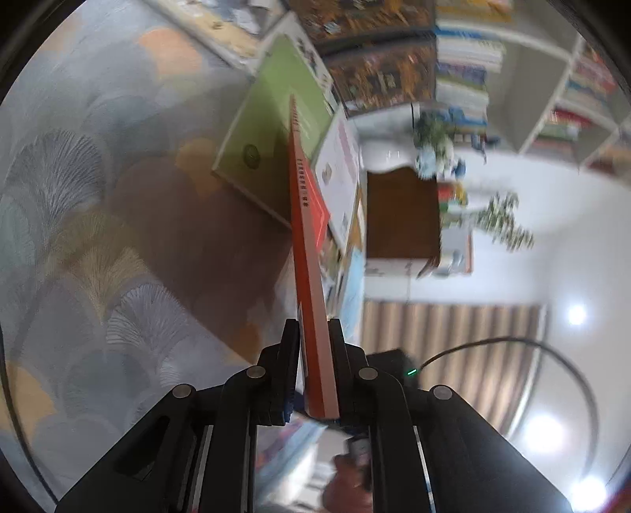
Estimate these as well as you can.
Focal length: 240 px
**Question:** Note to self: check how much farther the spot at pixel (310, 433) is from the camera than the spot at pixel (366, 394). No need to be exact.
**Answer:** About 28cm further away.

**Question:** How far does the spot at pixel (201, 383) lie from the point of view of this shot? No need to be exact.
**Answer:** It's 14cm away.

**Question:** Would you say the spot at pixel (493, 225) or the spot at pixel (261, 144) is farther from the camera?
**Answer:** Looks like the spot at pixel (493, 225).

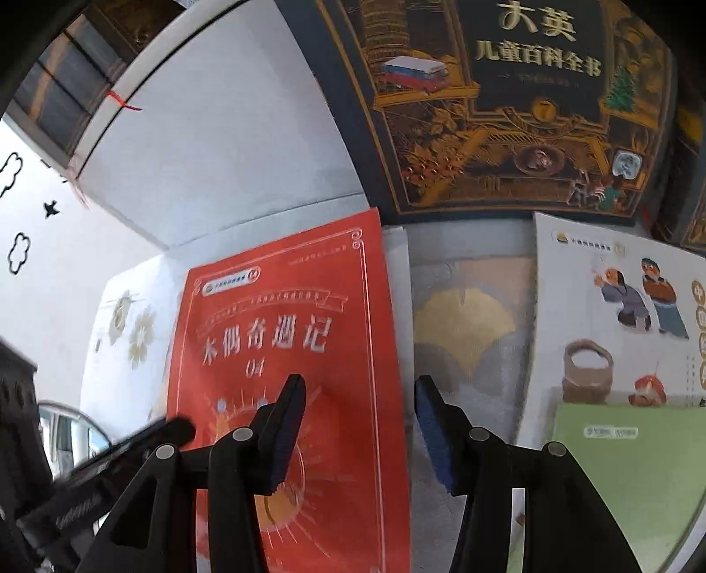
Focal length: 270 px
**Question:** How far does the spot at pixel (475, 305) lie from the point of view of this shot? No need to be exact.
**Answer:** It's 14cm away.

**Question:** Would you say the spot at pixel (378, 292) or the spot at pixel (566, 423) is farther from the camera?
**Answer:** Looks like the spot at pixel (378, 292).

